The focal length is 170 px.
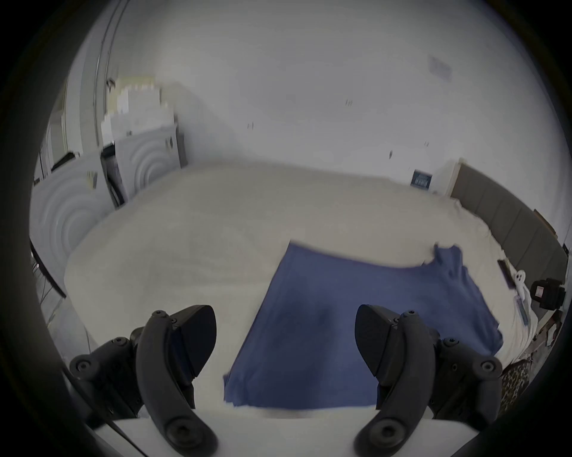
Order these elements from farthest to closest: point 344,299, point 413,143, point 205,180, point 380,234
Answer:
point 413,143, point 205,180, point 380,234, point 344,299

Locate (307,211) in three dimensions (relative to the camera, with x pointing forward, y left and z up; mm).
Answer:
(558, -71, 60)

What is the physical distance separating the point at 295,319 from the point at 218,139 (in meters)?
1.30

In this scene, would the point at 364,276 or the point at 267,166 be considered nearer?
the point at 364,276

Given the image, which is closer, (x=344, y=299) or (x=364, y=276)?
(x=344, y=299)

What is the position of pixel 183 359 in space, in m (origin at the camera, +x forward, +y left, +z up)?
(0.052, 0.047, -0.060)

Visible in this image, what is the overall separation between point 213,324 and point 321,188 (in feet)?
2.33

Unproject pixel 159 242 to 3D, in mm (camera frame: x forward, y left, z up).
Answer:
(399, 368, -38)

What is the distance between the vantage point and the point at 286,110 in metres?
0.92

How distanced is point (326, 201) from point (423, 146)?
3.159ft

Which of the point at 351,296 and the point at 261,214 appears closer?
the point at 351,296

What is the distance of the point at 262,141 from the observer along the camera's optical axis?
1.07 m

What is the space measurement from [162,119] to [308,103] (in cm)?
104.6

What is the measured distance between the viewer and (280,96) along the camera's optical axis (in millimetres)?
870

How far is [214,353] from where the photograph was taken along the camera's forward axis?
20.7cm

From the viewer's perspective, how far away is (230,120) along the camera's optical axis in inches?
39.78

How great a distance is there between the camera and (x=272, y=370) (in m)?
0.20

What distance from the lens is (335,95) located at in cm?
80.8

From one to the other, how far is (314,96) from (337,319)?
1150mm

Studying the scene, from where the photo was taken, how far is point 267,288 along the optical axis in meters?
0.32

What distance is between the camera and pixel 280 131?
1.01 m

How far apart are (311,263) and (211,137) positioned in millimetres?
1244

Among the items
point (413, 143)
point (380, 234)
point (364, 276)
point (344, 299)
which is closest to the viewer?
point (344, 299)
